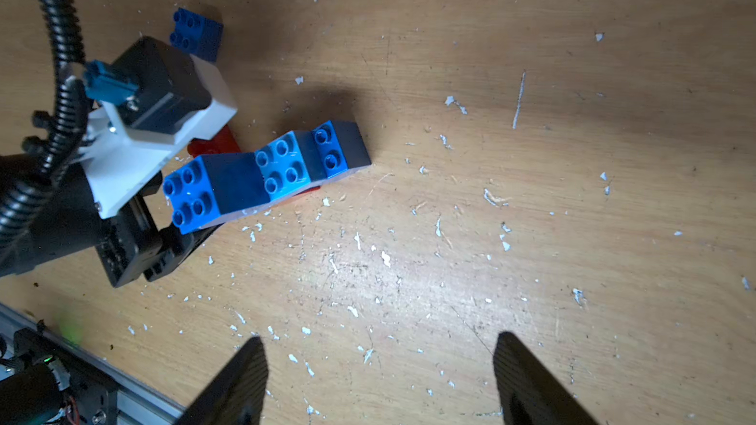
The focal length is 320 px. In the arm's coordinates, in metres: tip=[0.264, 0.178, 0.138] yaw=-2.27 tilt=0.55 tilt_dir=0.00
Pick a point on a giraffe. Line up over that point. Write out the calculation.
Giraffe: at (275, 169)
Going straight down, the gripper lands at: (446, 240)
Offset right in the image ≈ -0.093 m
Offset up in the image ≈ 0.044 m
Image right, in the arm's axes = (cos(yaw), sin(yaw)) = (cos(-2.27), sin(-2.27)) = (-0.644, -0.765)
Image up, in the arm's axes = (-sin(yaw), cos(yaw)) = (0.765, -0.644)
Move = offset right × image right + offset up × image up = -0.093 × (-0.644, -0.765) + 0.044 × (0.765, -0.644) = (0.094, 0.043) m
New position = tip + move = (0.264, 0.178) + (0.094, 0.043) = (0.358, 0.221) m
Distance to move = √(0.094² + 0.043²) = 0.103 m
Already lined up (within 0.02 m)? 0.103 ≥ 0.02, so no
